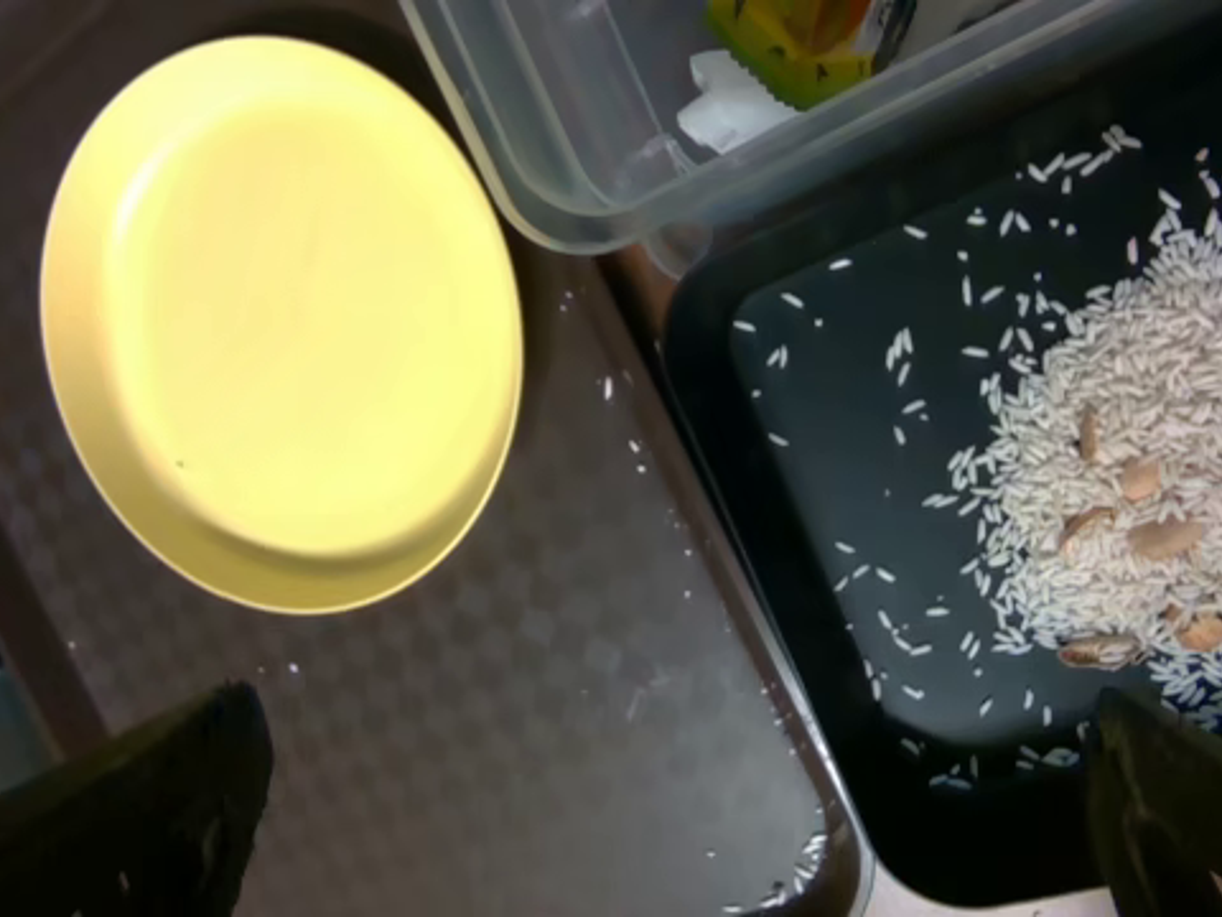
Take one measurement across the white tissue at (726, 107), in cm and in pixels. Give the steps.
Actual size: about 2.0 cm
Edge pixels: (696, 144), (751, 78)
Apparent size = sqrt((751 - 696)^2 + (144 - 78)^2) = 86 px
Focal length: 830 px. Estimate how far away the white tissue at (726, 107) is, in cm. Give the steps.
Depth = focal length * actual size / apparent size = 830 * 2.0 / 86 = 19.3 cm
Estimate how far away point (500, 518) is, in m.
0.28
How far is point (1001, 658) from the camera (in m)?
0.24
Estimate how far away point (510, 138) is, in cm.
15.6
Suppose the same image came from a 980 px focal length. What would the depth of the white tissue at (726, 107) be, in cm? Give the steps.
Depth = focal length * actual size / apparent size = 980 * 2.0 / 86 = 22.8 cm
